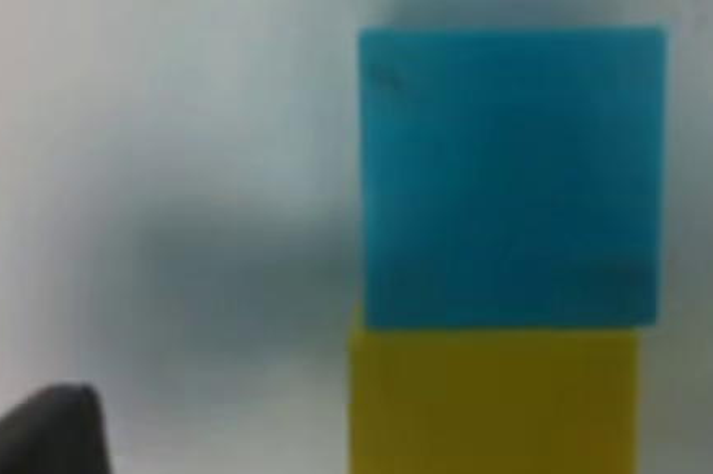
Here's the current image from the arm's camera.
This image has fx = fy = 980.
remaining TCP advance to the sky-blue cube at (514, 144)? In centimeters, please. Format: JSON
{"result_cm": 1.9}
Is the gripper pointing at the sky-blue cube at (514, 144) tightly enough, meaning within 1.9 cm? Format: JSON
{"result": false}
